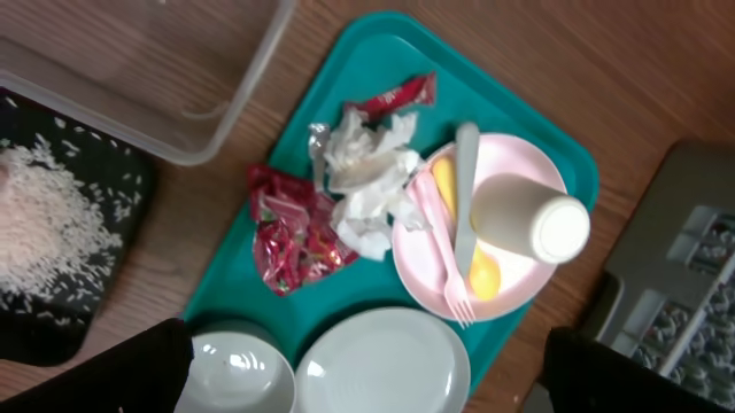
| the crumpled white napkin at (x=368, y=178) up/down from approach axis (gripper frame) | 34 millimeters down. |
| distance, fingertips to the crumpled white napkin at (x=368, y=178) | 199 millimeters. |
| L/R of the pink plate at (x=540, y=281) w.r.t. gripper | Right. |
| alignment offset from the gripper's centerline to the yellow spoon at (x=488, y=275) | 123 millimeters to the right, then 158 millimeters down. |
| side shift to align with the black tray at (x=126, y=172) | 196 millimeters to the left. |
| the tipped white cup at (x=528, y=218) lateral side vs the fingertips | Right. |
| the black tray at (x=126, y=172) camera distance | 300 millimeters. |
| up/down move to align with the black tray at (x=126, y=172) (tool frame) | 34 millimeters down. |
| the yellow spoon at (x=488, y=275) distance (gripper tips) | 313 millimeters. |
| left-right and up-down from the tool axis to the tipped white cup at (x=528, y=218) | 127 millimeters to the right, then 65 millimeters down. |
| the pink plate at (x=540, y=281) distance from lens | 386 millimeters. |
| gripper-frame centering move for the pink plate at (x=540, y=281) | 178 millimeters to the right, then 167 millimeters down. |
